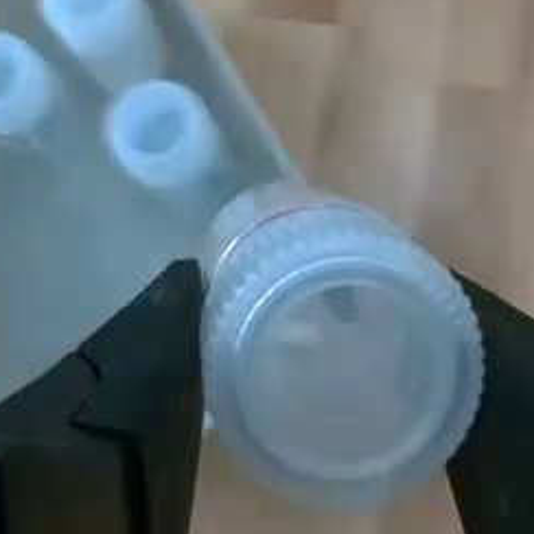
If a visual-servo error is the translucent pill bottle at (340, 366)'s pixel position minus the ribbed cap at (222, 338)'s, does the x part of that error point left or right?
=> Right.
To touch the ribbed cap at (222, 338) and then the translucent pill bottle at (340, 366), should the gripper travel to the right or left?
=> Right.
